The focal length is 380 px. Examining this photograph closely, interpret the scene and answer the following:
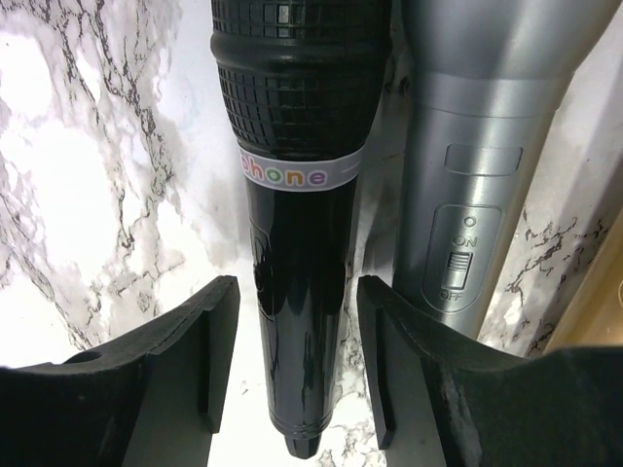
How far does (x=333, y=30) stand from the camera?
7.9 centimetres

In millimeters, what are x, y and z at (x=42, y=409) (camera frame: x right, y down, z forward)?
(-33, 21, 45)

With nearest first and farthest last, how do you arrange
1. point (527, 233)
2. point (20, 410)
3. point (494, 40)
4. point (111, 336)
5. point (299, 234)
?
1. point (20, 410)
2. point (494, 40)
3. point (299, 234)
4. point (527, 233)
5. point (111, 336)

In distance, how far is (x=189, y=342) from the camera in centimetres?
8.9

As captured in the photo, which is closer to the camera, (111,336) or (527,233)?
(527,233)

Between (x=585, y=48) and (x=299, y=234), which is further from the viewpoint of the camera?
(x=299, y=234)

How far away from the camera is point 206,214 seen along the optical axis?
0.523 feet

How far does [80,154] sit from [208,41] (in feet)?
0.247

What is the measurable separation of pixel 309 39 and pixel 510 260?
0.111 m

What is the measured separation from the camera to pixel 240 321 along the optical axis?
18.8cm

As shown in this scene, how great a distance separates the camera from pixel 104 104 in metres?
0.143

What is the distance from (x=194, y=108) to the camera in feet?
0.450

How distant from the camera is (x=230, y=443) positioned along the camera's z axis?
24.7cm

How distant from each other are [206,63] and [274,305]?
0.085 metres

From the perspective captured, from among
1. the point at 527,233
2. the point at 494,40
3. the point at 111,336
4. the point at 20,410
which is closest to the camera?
the point at 20,410

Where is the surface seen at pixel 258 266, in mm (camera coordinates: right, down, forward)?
(-18, 10, 125)

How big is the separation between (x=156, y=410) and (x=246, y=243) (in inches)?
3.85

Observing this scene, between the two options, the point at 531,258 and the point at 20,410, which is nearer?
the point at 20,410

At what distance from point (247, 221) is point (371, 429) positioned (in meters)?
0.140

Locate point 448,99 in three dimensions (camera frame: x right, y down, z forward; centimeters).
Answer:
(3.0, -3.0, 8.5)

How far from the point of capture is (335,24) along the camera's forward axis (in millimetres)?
79

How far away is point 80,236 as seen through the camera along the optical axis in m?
0.179

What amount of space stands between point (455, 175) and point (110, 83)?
0.409 feet
